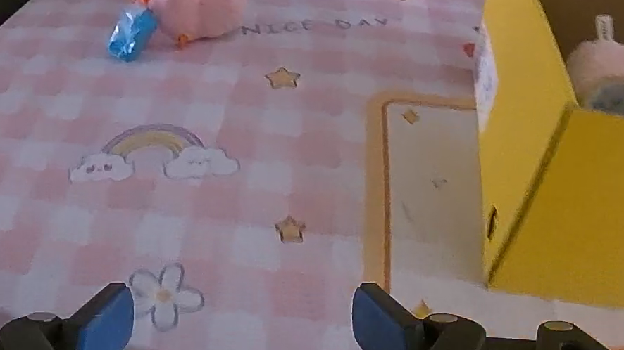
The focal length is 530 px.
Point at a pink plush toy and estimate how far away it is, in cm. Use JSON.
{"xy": [189, 7], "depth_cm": 39.4}
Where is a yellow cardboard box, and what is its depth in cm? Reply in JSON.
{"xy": [604, 210], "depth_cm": 18.5}
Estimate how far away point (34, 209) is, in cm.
29.7
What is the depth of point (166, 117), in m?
0.353
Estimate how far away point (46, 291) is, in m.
0.255
